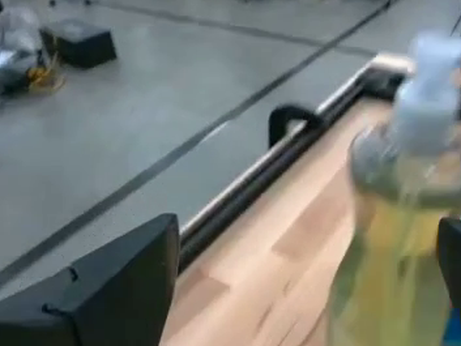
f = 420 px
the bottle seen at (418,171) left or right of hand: right
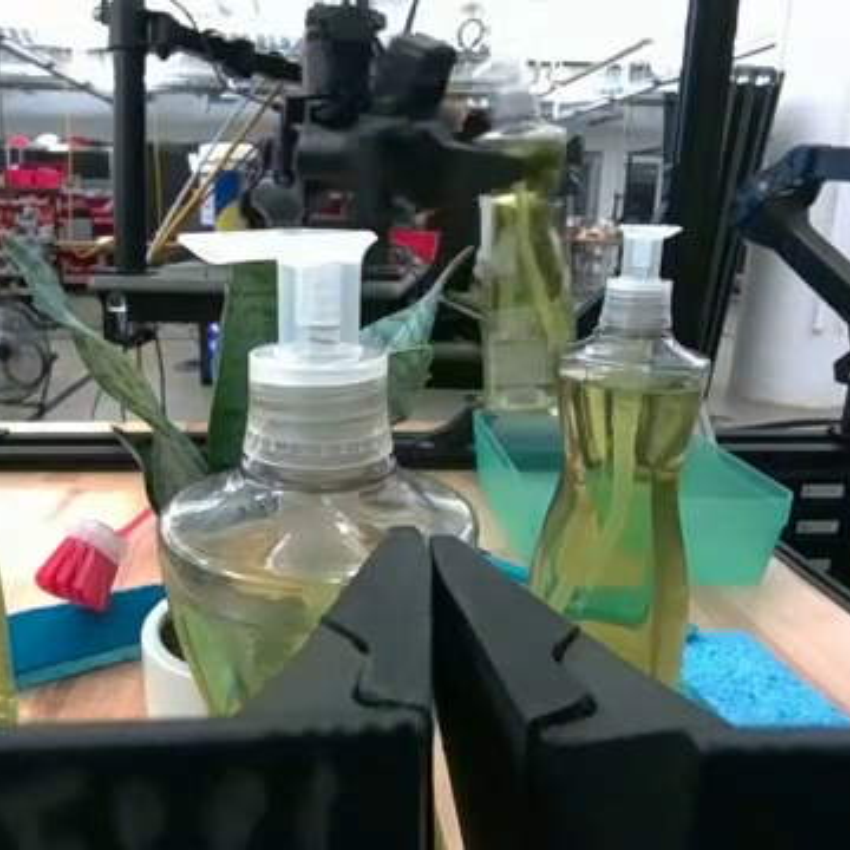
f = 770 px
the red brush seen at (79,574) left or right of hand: left
